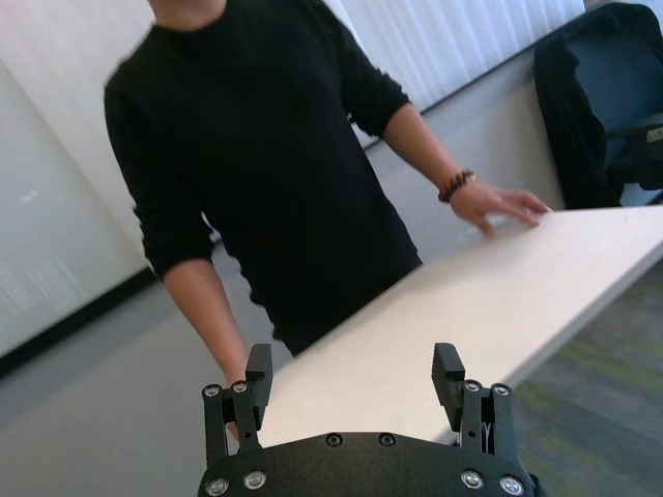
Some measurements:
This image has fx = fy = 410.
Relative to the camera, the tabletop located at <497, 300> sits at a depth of 56 cm.
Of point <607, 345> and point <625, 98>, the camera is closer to point <607, 345>.
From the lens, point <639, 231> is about 51 cm away.
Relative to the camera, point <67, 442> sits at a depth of 123 cm.
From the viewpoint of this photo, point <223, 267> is 135 cm away.
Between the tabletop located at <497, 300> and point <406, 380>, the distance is 17 cm.
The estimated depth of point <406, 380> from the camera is 51 cm.
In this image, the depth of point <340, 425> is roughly 50 cm.
